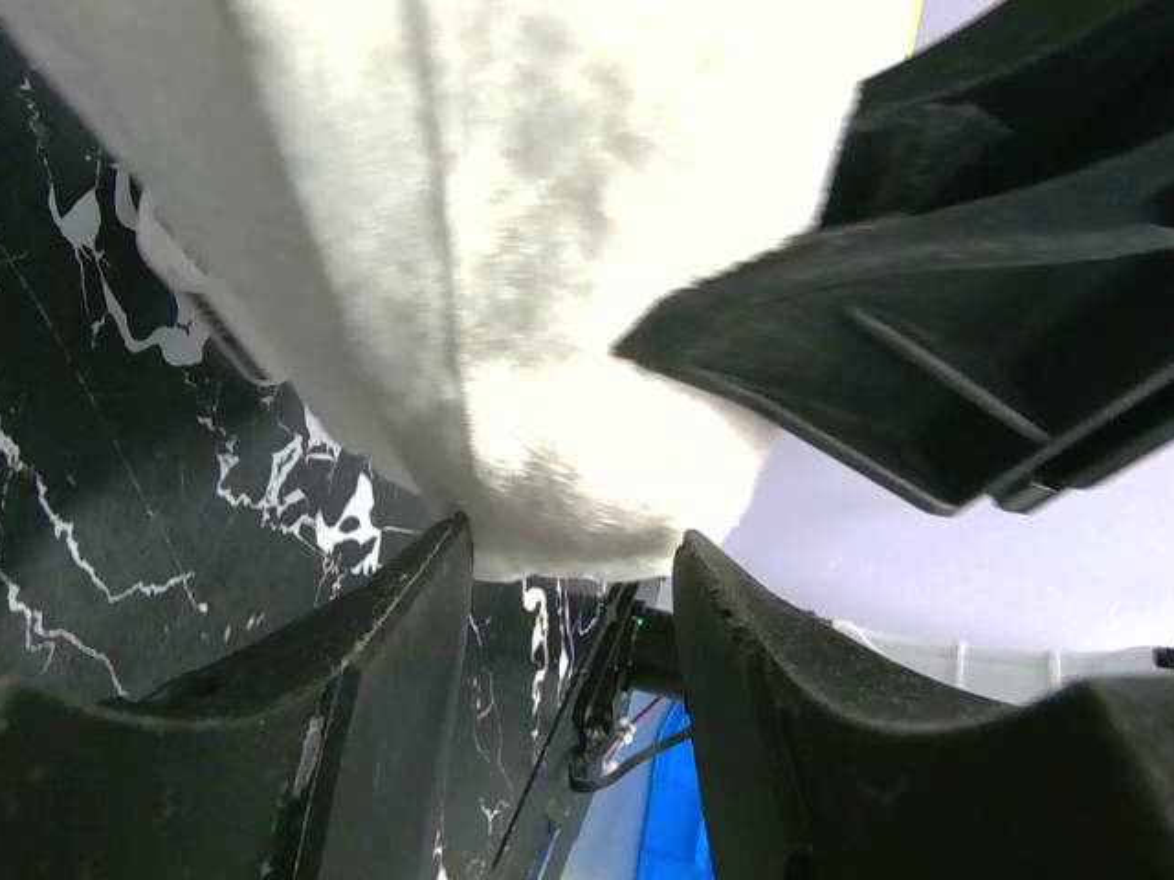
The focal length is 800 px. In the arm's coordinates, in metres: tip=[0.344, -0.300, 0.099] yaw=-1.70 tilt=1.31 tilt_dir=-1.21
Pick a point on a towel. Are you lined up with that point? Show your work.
Towel: at (549, 275)
Where the gripper would land if it went straight down: (536, 542)
Offset right in the picture: about -0.036 m
Offset up in the picture: about 0.058 m
Picture right, in the arm's axes = (cos(yaw), sin(yaw)) = (cos(-1.70), sin(-1.70)) = (-0.129, -0.992)
Picture up, in the arm's axes = (-sin(yaw), cos(yaw)) = (0.992, -0.129)
Move = offset right * picture right + offset up * picture up = -0.036 * (-0.129, -0.992) + 0.058 * (0.992, -0.129) = (0.062, 0.028) m
Goal = tip + move = (0.344, -0.300) + (0.062, 0.028) = (0.406, -0.272) m
Length of the move = sqrt(0.062^2 + 0.028^2) = 0.068 m
Lined up (within 0.02 m)? 0.068 >= 0.02, so no
